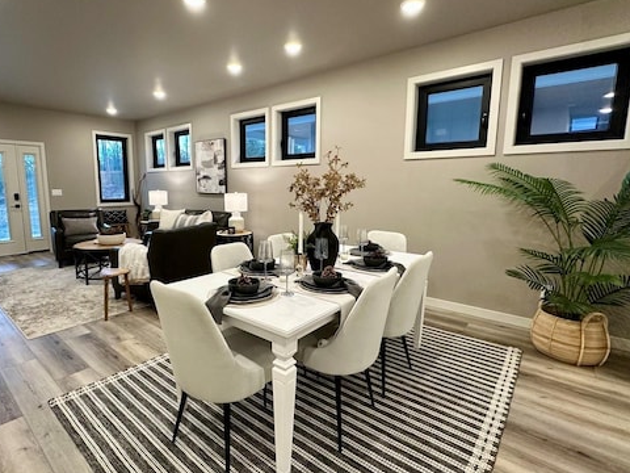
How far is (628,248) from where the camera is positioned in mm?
2481

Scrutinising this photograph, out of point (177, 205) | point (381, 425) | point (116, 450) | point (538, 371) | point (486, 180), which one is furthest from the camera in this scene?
point (177, 205)

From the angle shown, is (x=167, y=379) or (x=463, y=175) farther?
(x=463, y=175)

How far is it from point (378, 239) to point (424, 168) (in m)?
1.06

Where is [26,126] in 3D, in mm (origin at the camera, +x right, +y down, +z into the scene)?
(-5319, -2021, 5315)

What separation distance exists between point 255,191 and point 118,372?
3.36 metres

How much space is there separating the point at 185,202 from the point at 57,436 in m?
5.07

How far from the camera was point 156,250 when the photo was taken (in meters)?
2.98

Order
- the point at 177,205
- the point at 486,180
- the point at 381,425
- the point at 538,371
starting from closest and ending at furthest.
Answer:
the point at 381,425, the point at 538,371, the point at 486,180, the point at 177,205

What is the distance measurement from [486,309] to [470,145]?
64.1 inches

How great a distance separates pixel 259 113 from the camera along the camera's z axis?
15.9ft

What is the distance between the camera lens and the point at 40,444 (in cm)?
155

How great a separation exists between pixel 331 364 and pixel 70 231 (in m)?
5.19

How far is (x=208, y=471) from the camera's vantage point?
4.96ft

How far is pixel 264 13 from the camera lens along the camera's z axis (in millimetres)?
2660

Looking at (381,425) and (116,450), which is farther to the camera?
(381,425)

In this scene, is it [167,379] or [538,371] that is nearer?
[167,379]

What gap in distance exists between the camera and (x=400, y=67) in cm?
360

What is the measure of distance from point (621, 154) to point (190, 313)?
11.2ft

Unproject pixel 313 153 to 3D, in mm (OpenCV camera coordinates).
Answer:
(-66, -1143, 4471)

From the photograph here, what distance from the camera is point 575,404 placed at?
2.25 m

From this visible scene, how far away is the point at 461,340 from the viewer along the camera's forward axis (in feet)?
9.80

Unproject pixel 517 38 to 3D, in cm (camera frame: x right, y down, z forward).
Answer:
(173, -172, 307)
